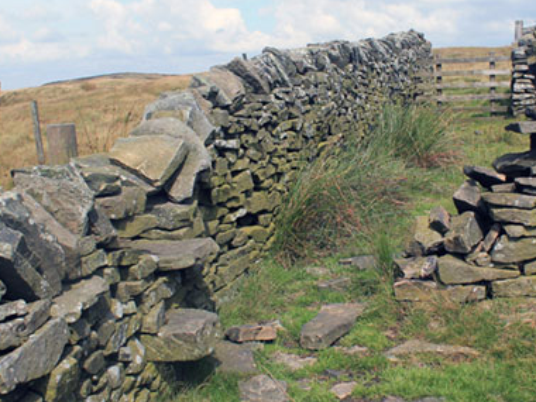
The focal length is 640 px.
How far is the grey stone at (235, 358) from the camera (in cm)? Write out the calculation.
Endpoints: (213, 356), (254, 356)
True span ≈ 31.6 cm
Apparent span = 254 - 213 = 41 px
Depth = focal length × true span / apparent span = 640 × 31.6 / 41 = 493.3 cm
